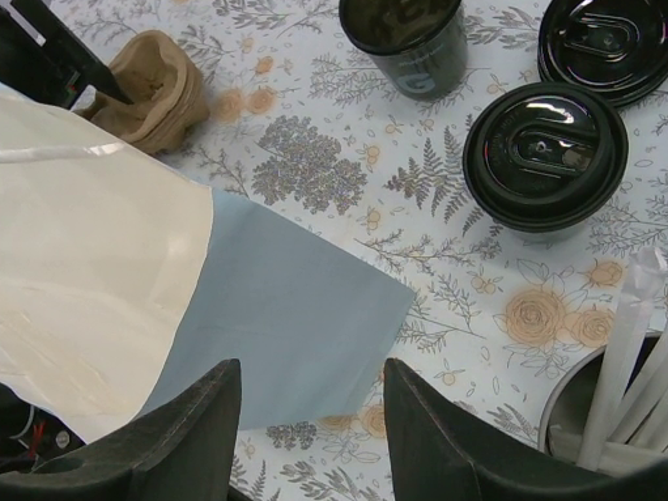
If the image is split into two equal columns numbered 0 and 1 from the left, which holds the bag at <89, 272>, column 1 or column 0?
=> Column 0
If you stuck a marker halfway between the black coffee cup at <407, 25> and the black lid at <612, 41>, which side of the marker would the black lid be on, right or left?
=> Right
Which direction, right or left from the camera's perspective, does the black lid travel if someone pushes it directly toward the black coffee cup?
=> Left
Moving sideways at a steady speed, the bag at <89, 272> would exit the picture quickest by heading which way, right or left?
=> Left
